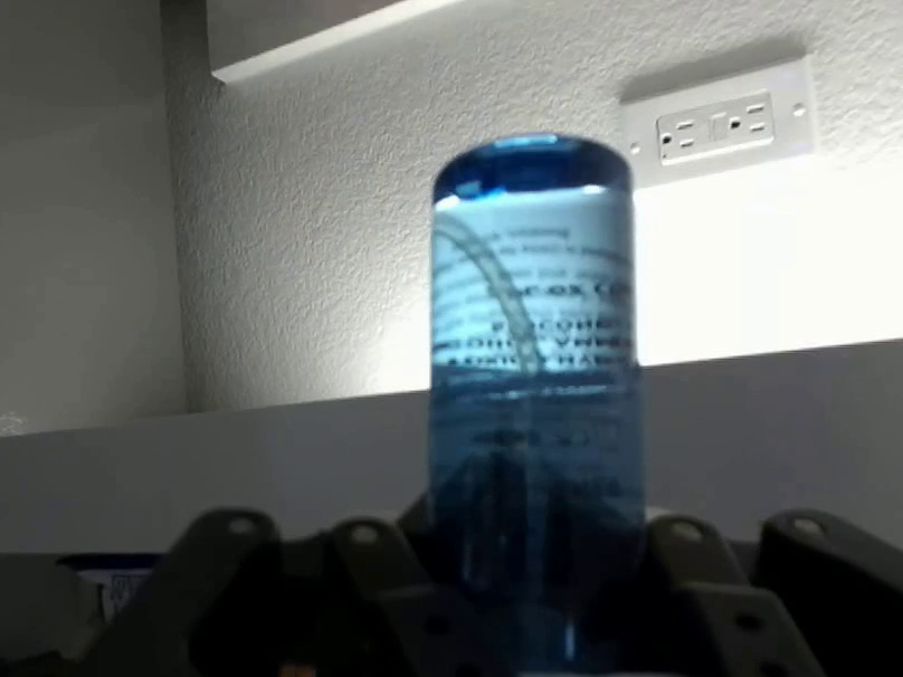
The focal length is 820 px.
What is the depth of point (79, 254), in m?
0.607
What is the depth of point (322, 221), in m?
0.668
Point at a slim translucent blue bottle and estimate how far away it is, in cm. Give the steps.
Pixel: (536, 431)
Opposite edges: (430, 402), (639, 402)
Span in pixels = 639 − 430 = 209 px
Real span ≈ 3.3 cm
Depth = focal length × real span ÷ span in pixels = 820 × 3.3 ÷ 209 = 12.9 cm
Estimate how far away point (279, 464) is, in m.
0.318
